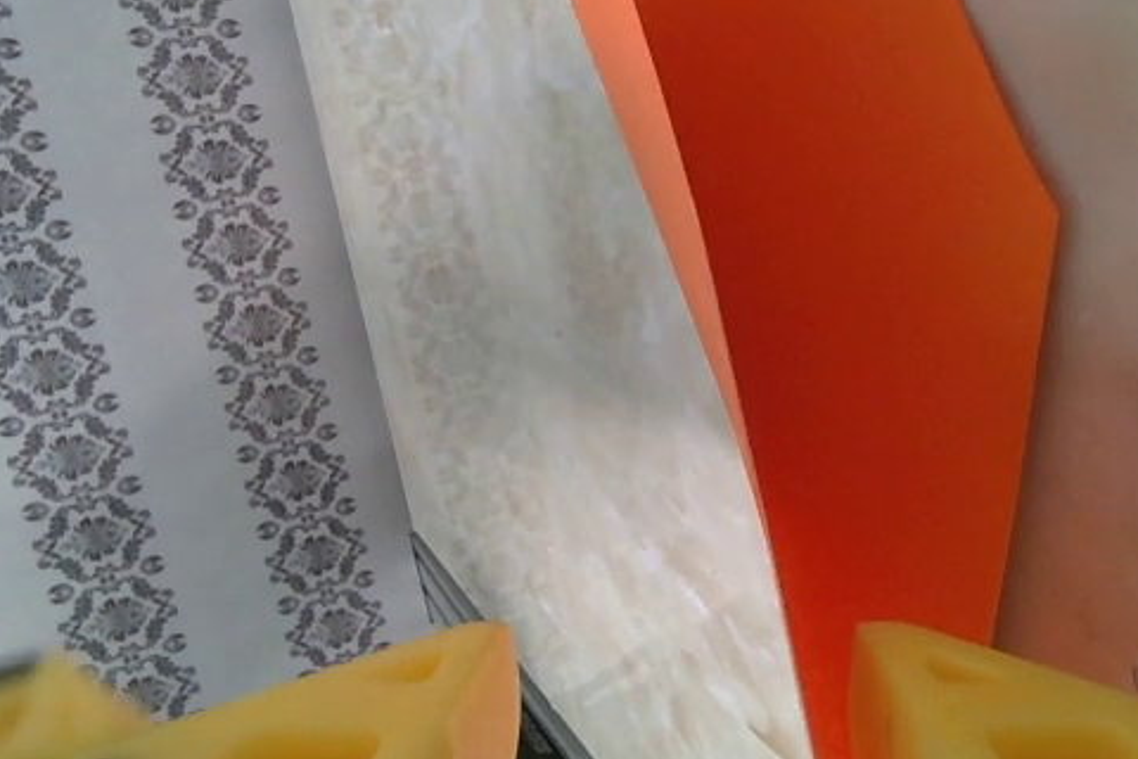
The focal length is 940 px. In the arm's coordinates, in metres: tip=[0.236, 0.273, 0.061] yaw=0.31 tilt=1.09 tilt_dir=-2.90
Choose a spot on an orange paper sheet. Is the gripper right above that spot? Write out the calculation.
Orange paper sheet: pixel (913, 321)
Going straight down, the gripper lands at: (1055, 521)
Gap right in the picture ~ -0.023 m
Gap up in the picture ~ 0.020 m
Picture right, in the arm's axes = (cos(yaw), sin(yaw)) = (cos(0.31), sin(0.31)) = (0.952, 0.305)
Picture up, in the arm's axes = (-sin(yaw), cos(yaw)) = (-0.305, 0.952)
Move = gap right * picture right + gap up * picture up = -0.023 * (0.952, 0.305) + 0.020 * (-0.305, 0.952) = (-0.028, 0.012) m
Goal = tip + move = (0.236, 0.273) + (-0.028, 0.012) = (0.208, 0.285) m
Distance to move = sqrt((-0.028)**2 + 0.012**2) = 0.030 m
Lined up (within 0.02 m)? 0.030 >= 0.02, so no
